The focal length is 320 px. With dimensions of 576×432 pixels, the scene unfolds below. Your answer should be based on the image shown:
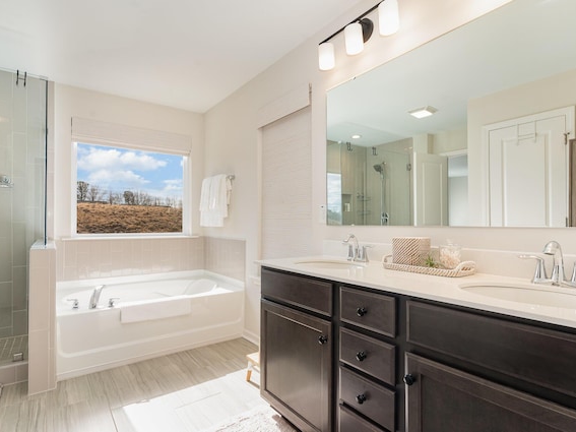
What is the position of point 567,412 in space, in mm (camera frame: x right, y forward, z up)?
(660, 752, -463)

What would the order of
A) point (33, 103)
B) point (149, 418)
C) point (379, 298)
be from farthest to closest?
1. point (33, 103)
2. point (149, 418)
3. point (379, 298)

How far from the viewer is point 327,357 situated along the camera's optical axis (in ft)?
4.66

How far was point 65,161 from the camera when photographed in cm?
333

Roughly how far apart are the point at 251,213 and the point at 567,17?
8.10 ft

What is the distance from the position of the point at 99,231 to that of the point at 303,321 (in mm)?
2957

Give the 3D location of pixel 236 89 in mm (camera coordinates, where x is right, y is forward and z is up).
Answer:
(-541, 3364, 1318)

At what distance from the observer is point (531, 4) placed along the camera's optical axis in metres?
1.25

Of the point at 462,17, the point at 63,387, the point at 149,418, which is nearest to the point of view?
the point at 462,17

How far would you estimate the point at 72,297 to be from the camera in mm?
3022

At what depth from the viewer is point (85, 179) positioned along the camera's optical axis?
138 inches

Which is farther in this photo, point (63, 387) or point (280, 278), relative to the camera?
point (63, 387)

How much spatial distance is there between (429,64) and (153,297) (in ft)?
10.9

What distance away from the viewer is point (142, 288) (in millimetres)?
3509

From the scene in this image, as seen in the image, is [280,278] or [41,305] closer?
[280,278]

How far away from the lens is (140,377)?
2392mm

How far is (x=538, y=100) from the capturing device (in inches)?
49.2

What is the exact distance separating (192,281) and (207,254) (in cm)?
38

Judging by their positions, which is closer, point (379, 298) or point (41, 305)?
point (379, 298)

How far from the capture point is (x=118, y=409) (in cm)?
198

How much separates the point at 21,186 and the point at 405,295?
3.29 metres

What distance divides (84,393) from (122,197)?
2.16m

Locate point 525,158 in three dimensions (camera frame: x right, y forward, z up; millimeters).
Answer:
(961, 1289, 234)
